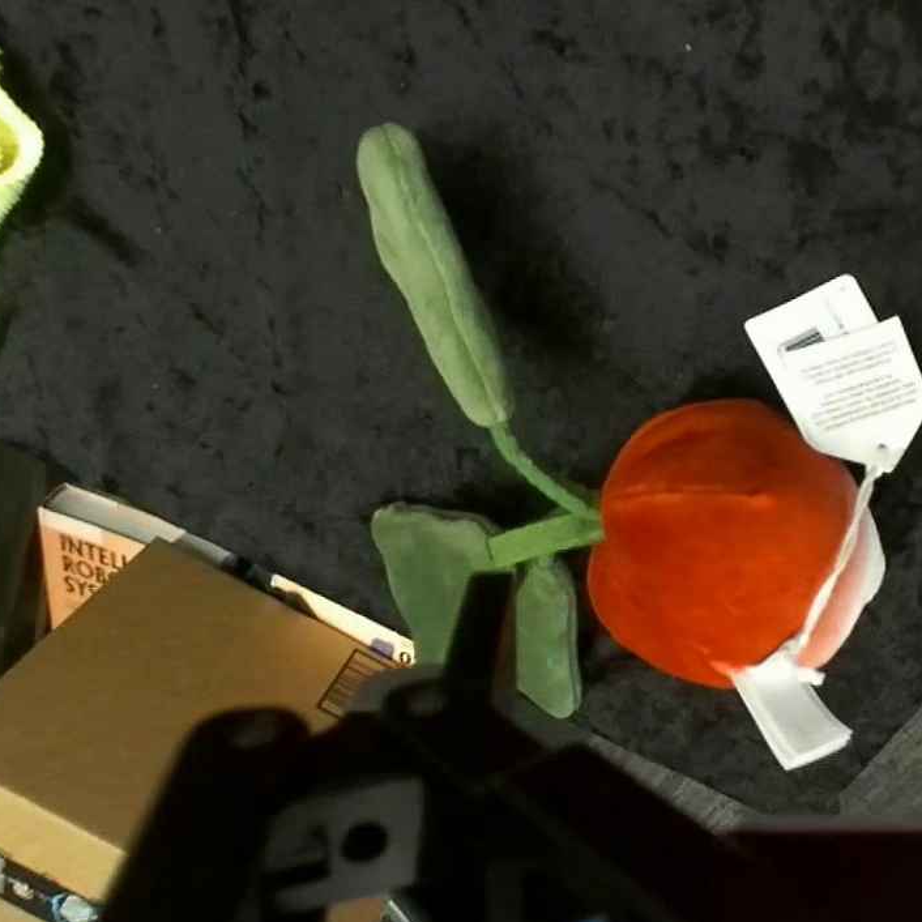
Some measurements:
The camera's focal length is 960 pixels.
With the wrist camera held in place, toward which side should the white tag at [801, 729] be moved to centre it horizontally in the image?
left
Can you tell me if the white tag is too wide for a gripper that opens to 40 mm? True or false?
False.
